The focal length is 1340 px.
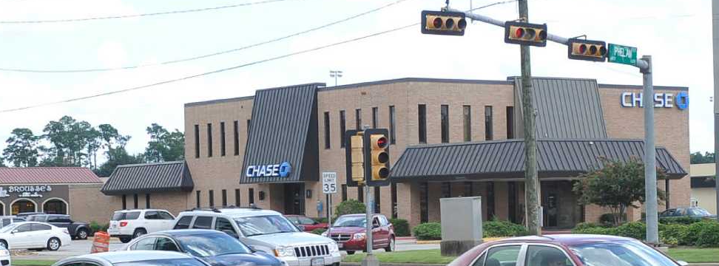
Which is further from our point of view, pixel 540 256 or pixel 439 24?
pixel 439 24

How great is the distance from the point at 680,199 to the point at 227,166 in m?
25.9

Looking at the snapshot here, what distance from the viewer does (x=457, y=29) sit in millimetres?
26982

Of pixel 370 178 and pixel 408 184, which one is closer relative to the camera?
pixel 370 178

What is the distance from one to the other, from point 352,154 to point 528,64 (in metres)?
4.98

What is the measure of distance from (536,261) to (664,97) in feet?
193

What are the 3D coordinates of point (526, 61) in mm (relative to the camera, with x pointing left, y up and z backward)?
(-4091, 1750, -32739)

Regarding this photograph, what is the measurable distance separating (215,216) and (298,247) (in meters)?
2.58

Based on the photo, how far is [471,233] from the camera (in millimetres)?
34145

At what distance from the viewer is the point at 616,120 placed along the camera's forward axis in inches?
2841

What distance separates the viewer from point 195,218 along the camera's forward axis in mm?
31276

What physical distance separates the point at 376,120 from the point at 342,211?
5177mm

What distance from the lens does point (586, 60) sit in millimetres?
28886

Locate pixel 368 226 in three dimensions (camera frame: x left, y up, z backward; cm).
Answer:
(-24, -239, -3429)

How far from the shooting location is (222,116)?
259 feet

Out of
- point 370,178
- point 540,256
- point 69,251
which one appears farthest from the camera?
point 69,251

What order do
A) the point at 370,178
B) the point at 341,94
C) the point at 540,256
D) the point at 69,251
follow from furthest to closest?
the point at 341,94 > the point at 69,251 > the point at 370,178 > the point at 540,256

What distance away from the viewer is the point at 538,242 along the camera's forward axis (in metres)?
14.9

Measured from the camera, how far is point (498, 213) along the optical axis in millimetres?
64811

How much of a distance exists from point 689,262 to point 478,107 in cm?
3664

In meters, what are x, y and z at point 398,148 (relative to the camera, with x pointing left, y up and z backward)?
(-1.97, -0.80, -67.79)

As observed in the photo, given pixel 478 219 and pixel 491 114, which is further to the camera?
pixel 491 114

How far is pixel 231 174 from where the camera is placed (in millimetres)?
77566
